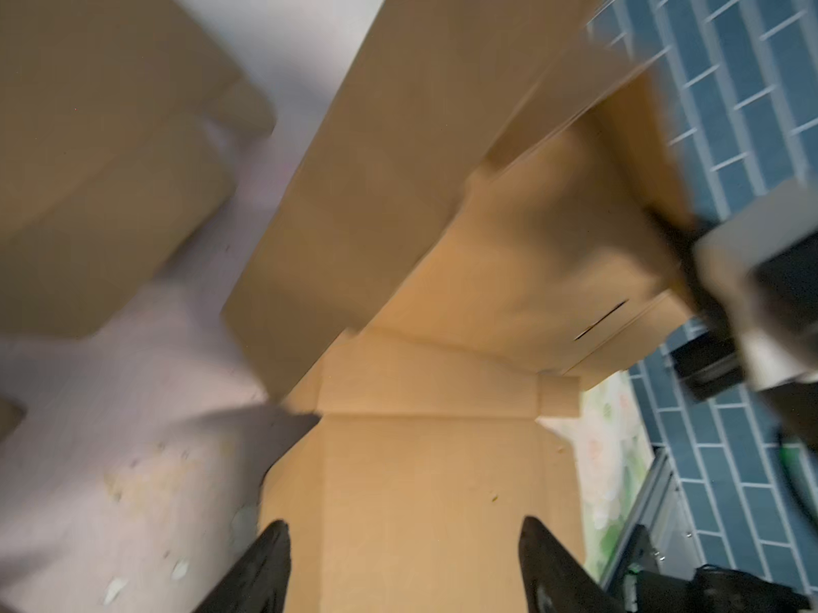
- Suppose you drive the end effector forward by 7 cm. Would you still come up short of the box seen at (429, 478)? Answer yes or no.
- yes
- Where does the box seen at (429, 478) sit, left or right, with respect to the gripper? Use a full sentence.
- With the gripper as reference, the box seen at (429, 478) sits to the right.
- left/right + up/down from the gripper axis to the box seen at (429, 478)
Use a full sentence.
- To line the gripper up with the box seen at (429, 478) in its own frame, it should move 2.3 cm to the right and 11.9 cm down.
